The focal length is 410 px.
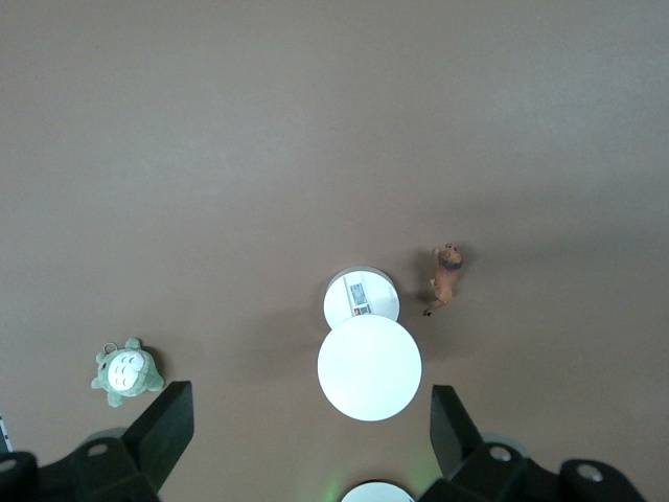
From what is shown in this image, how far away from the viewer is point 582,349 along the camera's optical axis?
26.26 inches

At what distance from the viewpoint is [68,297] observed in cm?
68.1

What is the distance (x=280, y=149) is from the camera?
62.0 cm

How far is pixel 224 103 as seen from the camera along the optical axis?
1.998ft

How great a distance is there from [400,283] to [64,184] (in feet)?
1.85

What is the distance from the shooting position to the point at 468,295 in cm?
65.6

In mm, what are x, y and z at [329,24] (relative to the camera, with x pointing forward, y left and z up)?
(581, 11, 333)

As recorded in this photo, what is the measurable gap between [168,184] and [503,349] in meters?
0.61

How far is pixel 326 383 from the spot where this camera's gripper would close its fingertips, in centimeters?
30.1

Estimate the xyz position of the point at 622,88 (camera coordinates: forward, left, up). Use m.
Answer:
(0.585, -0.415, 0.243)

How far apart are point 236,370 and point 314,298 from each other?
18.9cm

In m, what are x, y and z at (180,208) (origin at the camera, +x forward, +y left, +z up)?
(0.644, 0.251, 0.075)

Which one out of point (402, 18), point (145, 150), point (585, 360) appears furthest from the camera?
point (585, 360)

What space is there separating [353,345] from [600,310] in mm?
451

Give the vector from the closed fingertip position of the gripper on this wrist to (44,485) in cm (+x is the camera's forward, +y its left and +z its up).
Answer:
(-6.6, 6.1, 0.6)

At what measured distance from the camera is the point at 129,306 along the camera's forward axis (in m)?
0.68

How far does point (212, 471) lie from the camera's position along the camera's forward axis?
0.74 meters

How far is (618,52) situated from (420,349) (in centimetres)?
52.9

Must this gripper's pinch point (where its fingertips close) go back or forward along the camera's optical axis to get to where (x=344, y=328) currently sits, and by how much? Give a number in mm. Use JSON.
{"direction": "forward", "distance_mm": 304}

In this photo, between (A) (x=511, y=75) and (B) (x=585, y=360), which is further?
(B) (x=585, y=360)

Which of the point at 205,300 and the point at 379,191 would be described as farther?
the point at 205,300

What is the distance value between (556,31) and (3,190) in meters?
0.88

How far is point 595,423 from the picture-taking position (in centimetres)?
69.2

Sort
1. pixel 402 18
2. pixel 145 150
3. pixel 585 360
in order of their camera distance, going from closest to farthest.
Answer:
pixel 402 18 < pixel 145 150 < pixel 585 360

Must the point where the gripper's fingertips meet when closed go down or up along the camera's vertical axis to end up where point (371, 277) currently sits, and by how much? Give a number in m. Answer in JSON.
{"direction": "up", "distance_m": 0.028}

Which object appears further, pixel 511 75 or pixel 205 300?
pixel 205 300

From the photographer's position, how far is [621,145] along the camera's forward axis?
60.0 cm
